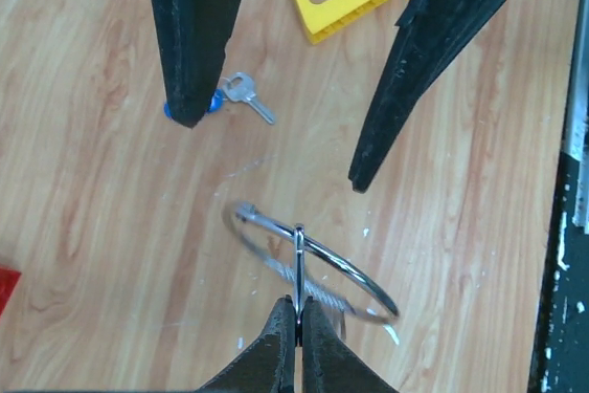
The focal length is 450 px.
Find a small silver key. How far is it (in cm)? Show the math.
Location: (239, 87)
Opposite edges: (229, 78), (273, 122)
Apparent size = √((273 - 229)² + (122 - 78)²) = 62 px
True size ≈ 5.2 cm
Distance = focal length × true size / apparent size = 450 × 5.2 / 62 = 37.7 cm
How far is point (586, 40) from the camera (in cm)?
37.2
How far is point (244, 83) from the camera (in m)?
0.367
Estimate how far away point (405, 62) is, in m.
0.091
